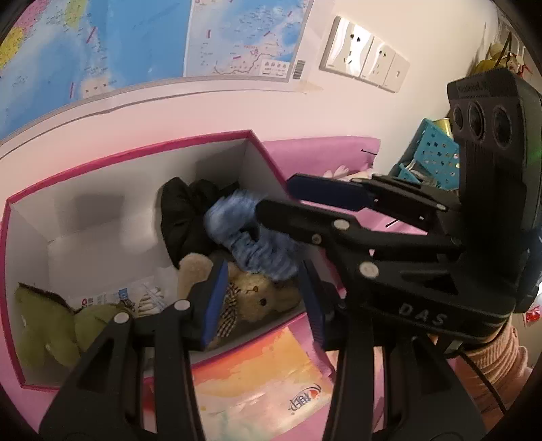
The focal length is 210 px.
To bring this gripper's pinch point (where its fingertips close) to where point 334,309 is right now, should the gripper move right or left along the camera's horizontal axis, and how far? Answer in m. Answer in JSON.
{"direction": "right", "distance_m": 0.028}

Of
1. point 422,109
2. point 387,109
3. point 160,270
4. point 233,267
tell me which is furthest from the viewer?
point 422,109

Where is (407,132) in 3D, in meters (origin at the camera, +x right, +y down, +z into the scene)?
(0.471, -0.265, 0.524)

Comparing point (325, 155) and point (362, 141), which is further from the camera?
point (362, 141)

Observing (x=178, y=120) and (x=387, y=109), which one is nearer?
(x=178, y=120)

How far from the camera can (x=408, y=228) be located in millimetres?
325

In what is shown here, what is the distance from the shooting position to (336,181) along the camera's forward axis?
0.412 feet

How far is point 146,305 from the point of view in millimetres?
157

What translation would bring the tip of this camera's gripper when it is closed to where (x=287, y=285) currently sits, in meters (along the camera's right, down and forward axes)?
(0.023, 0.031, 0.054)

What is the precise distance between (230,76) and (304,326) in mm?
282

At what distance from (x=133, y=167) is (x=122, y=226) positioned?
0.082 m

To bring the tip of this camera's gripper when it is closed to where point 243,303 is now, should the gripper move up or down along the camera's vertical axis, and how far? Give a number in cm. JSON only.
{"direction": "down", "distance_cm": 3.7}

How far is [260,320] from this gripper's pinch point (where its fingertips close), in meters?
0.064

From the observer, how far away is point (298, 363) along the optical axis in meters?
0.130

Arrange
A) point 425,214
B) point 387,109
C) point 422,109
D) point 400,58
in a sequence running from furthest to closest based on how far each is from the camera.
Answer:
point 422,109 → point 387,109 → point 400,58 → point 425,214

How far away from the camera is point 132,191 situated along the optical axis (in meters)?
0.187

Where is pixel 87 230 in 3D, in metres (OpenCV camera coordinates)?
(-0.210, 0.020, 0.184)

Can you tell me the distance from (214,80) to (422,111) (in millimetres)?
656

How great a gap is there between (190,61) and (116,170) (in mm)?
126

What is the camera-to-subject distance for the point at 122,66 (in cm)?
12.0

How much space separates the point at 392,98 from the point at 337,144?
0.198 m

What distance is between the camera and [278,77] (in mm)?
218

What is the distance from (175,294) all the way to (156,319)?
111 mm

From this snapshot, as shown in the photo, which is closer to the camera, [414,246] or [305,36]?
[414,246]

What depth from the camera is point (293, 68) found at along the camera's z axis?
0.700 feet

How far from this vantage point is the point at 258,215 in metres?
0.111

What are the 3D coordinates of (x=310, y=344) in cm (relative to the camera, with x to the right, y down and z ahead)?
(5.1, 13.9, 18.7)
